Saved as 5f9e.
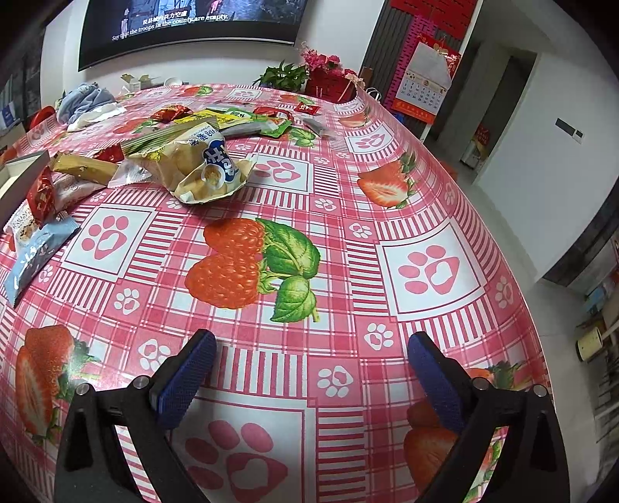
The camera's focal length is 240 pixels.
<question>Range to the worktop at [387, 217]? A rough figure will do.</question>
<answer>21 cm</answer>
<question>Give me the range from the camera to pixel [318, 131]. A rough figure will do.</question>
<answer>32 cm</answer>
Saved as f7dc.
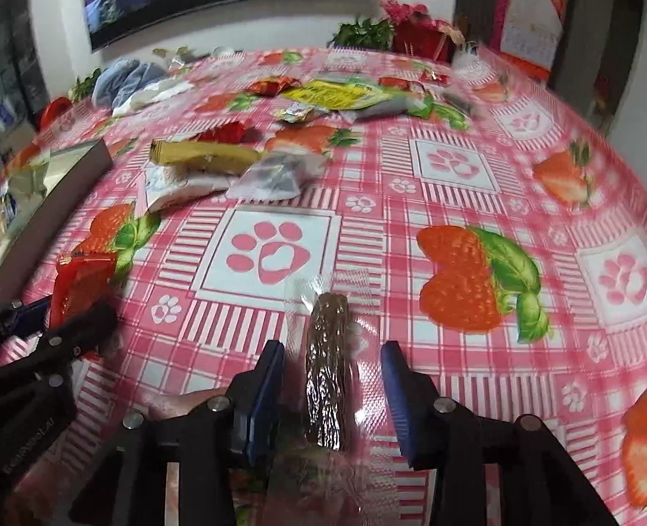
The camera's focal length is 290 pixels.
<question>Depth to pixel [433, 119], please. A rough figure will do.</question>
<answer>28 cm</answer>
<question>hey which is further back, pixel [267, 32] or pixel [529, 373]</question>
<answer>pixel [267, 32]</answer>
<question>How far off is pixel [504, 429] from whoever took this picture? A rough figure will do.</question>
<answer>6 cm</answer>
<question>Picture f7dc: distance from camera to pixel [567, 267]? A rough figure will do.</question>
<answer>15 cm</answer>
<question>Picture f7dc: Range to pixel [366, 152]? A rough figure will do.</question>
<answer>23 cm</answer>
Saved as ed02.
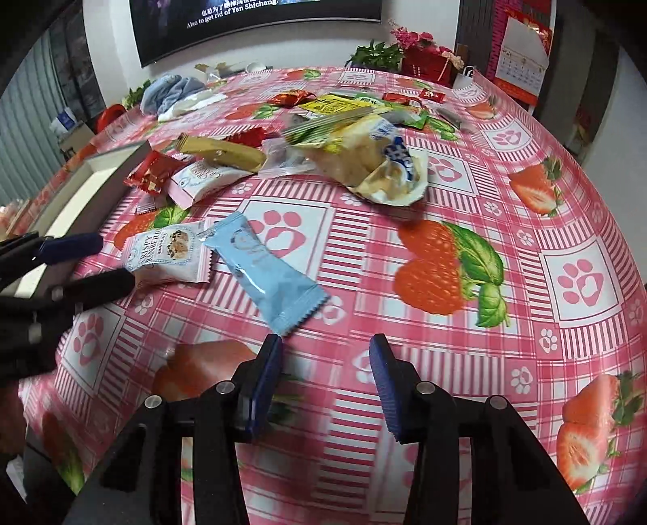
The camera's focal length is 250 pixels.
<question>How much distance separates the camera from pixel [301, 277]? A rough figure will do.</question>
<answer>14 cm</answer>
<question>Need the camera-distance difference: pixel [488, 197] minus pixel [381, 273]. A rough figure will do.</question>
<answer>4 cm</answer>
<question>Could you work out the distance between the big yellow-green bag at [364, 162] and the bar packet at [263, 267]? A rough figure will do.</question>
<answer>10 cm</answer>
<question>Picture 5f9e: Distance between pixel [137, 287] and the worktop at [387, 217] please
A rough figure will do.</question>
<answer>21 cm</answer>
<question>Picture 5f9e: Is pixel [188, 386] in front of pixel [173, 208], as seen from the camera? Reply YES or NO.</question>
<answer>YES</answer>
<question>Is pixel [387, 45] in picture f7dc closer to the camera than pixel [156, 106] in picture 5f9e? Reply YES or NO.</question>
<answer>NO</answer>
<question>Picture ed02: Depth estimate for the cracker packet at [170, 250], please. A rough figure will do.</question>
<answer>14 cm</answer>
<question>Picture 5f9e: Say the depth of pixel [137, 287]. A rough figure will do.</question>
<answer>12 cm</answer>
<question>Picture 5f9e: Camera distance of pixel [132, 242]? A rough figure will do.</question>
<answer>14 cm</answer>
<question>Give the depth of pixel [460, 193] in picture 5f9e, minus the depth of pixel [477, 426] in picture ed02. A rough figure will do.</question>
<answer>9 cm</answer>
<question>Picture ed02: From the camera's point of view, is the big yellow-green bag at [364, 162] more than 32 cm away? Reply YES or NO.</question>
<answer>NO</answer>
